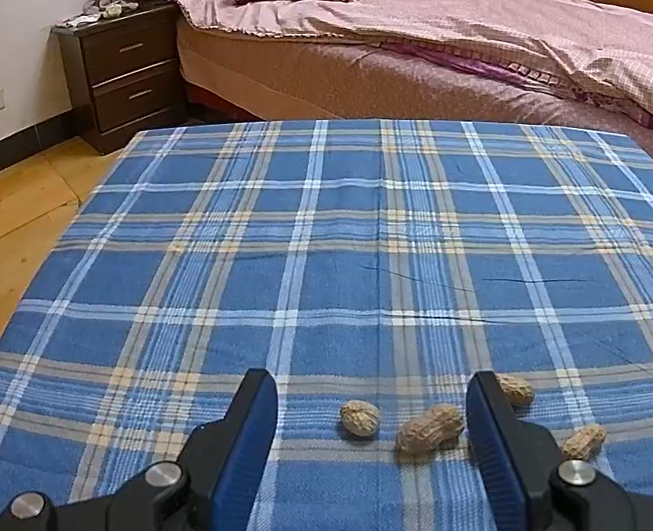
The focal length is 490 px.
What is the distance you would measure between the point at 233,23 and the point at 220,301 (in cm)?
146.6

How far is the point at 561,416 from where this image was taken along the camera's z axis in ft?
0.685

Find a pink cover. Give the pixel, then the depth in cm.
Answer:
(463, 43), 99.4 cm

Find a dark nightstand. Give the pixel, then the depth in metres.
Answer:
[119,83], 1.624 metres

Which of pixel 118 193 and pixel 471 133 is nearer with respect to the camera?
pixel 118 193

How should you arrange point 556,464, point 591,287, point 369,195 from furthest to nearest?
point 369,195
point 591,287
point 556,464

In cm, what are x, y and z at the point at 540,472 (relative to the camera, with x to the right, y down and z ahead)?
(3.6, 3.6, 7.3)

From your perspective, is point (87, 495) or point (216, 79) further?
point (216, 79)

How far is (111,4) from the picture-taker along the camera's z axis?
4.944 ft

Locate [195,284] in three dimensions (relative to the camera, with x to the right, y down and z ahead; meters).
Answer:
(-0.082, 0.012, 0.297)

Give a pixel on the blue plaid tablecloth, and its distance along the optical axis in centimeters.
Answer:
[384,249], 31.8 centimeters

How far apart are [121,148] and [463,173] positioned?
1.687 meters

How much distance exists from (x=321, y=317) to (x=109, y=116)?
1.721 metres

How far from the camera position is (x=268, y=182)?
1.293ft

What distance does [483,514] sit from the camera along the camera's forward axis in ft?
0.573

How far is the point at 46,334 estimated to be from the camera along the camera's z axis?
0.264 m

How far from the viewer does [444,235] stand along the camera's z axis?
32.9 cm

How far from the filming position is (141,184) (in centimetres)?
40.3

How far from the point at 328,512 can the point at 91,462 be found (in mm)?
115

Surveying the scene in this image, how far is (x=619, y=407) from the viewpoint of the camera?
0.207m
